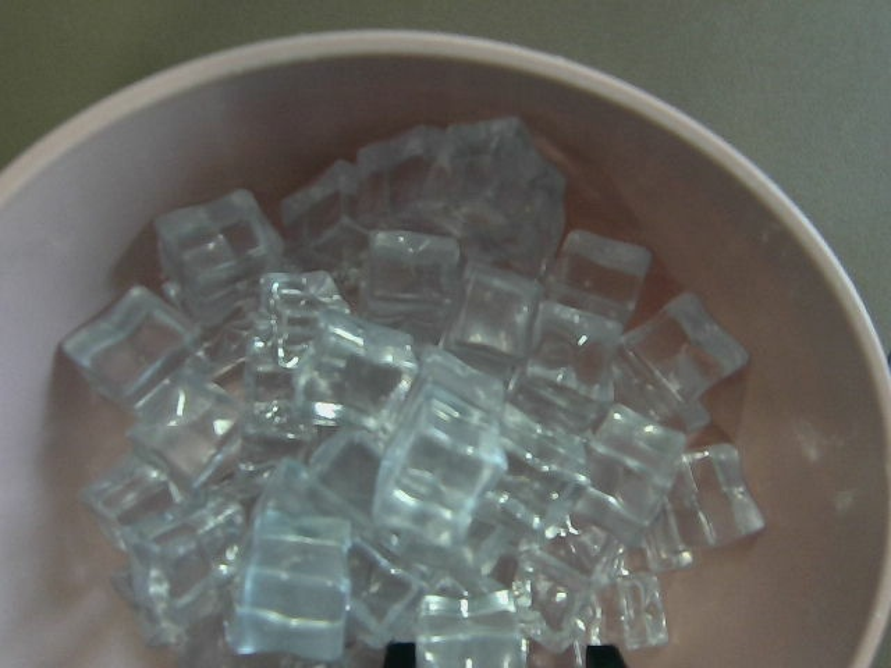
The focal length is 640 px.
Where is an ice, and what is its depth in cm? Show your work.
Pixel: (141, 340)
Endpoints: (89, 382), (172, 308)
Size in the image = √((172 - 89)² + (382 - 308)²) = 111 px
Real size ≈ 2.6 cm
Depth = focal length · real size / size in the image = 640 · 2.6 / 111 = 15.0 cm
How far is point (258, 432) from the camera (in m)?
0.16
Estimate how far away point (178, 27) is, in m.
0.19
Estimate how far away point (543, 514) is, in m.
0.16
